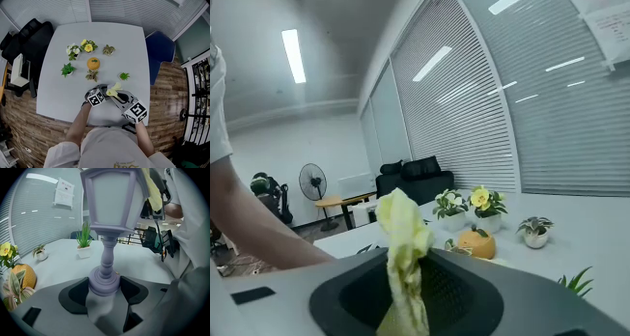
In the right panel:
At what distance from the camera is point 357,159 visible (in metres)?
3.40

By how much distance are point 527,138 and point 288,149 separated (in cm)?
405.6

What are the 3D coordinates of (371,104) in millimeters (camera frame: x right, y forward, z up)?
(-884, 2525, 1191)

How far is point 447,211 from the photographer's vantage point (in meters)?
0.49

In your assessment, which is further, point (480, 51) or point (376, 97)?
point (376, 97)

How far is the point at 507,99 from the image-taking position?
2.278ft

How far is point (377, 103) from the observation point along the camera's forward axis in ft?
7.46

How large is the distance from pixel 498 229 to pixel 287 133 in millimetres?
4086

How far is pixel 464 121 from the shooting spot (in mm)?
959

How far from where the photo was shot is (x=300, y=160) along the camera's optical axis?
8.992 feet

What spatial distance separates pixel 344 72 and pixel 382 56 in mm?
1245

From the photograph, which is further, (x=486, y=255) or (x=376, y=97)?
(x=376, y=97)

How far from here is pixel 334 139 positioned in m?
3.14

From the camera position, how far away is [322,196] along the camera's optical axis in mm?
2796

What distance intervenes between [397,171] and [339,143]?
2.29 metres

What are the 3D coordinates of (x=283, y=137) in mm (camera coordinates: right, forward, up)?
(-3123, 2548, 750)

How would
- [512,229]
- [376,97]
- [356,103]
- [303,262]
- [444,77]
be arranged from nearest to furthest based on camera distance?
[303,262] → [512,229] → [444,77] → [376,97] → [356,103]

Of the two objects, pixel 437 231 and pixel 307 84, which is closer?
pixel 437 231

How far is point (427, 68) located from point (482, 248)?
1.33 metres

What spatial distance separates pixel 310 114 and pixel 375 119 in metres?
1.90

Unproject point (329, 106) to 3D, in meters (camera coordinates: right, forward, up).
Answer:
(-2.102, 2.928, 1.495)

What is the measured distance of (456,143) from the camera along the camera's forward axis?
1059mm

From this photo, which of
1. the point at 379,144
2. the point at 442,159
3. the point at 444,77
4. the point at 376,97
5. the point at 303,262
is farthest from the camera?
the point at 379,144
